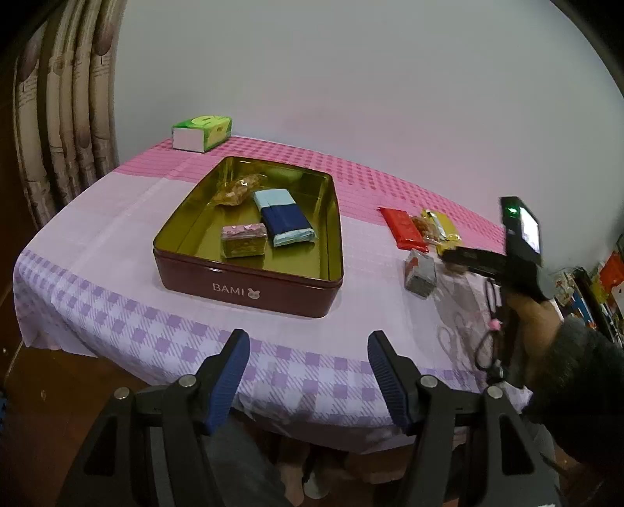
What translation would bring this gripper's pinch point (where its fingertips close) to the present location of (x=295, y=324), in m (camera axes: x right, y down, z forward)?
(-0.011, 0.017, 0.090)

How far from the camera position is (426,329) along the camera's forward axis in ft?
0.82

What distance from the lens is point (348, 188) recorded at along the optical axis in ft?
1.50

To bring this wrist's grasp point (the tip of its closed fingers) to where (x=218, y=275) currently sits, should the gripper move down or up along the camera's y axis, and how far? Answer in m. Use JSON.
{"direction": "up", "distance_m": 0.029}

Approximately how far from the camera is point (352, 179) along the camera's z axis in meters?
0.50

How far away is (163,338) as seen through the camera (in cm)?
17.4

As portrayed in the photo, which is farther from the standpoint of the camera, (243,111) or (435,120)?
(243,111)

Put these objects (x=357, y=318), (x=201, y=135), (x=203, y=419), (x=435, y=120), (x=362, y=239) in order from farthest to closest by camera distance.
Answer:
(x=435, y=120) → (x=201, y=135) → (x=362, y=239) → (x=357, y=318) → (x=203, y=419)

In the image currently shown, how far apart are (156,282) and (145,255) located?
0.05m

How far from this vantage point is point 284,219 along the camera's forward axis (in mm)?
303

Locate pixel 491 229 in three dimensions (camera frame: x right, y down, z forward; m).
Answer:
(0.572, -0.122, 0.571)

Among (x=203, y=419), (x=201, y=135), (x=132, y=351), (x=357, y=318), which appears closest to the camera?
(x=203, y=419)

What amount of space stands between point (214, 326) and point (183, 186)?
270 millimetres

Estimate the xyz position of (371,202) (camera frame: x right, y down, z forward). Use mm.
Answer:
(124, -127, 440)

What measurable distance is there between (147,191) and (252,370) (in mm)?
334

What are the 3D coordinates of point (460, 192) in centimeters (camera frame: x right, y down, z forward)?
(46.1, -23.0, 59.0)

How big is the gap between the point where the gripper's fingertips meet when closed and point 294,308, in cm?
9.0

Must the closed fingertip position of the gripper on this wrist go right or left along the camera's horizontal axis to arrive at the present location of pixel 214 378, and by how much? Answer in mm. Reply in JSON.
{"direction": "left", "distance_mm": 33}

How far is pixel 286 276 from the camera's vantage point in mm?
192

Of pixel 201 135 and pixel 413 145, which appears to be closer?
pixel 201 135

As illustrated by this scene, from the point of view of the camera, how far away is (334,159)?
0.57 meters

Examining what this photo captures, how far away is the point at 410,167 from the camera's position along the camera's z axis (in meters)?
0.57

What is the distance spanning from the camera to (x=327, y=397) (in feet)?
0.57

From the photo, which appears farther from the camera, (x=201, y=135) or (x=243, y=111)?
(x=243, y=111)

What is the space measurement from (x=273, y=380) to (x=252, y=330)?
5.0 centimetres

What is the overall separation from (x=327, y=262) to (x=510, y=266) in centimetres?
21.9

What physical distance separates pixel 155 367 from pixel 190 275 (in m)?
0.09
